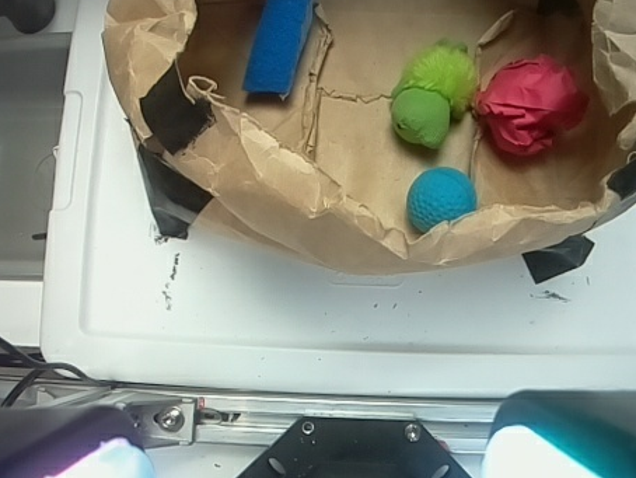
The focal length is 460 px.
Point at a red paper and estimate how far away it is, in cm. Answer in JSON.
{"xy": [530, 103], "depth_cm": 25.3}
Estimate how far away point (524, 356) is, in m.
0.28
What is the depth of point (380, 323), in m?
0.29
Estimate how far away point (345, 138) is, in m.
0.30
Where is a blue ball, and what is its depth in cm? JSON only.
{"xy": [440, 195], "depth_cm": 26.0}
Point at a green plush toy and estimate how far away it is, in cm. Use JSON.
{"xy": [433, 90], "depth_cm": 27.3}
